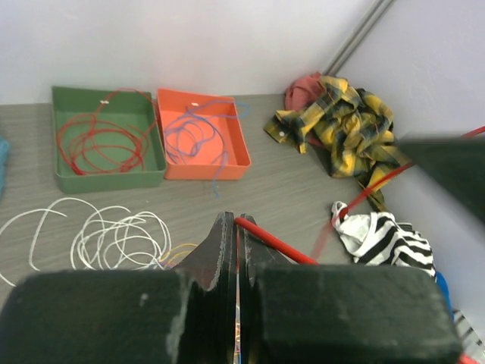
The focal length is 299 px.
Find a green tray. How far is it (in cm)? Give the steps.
Pixel: (107, 180)
Endpoints: (56, 140), (160, 136)
Apparent size = sqrt((160 - 56)^2 + (140 - 136)^2) = 104 px
True size: about 19.4 cm
Depth = focal length * true size / apparent size = 299 * 19.4 / 104 = 55.8 cm
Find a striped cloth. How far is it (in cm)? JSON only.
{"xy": [381, 235], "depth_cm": 66.4}
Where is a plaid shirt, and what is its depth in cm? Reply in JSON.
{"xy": [340, 129], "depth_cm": 75.9}
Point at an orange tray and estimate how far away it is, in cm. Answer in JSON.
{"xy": [208, 169], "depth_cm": 60.9}
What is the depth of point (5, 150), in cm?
47.8
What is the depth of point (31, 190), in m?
0.500
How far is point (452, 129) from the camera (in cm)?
68.2
